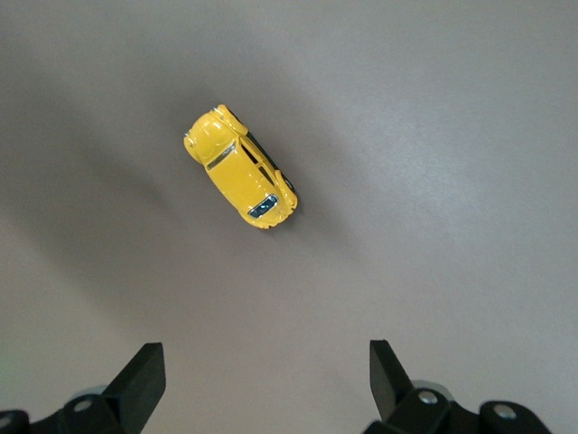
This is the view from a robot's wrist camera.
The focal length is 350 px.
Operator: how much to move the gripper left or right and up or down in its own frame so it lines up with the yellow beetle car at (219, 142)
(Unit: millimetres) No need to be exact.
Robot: 38 mm left; 103 mm up
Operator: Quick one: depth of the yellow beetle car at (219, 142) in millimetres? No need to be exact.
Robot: around 244 mm
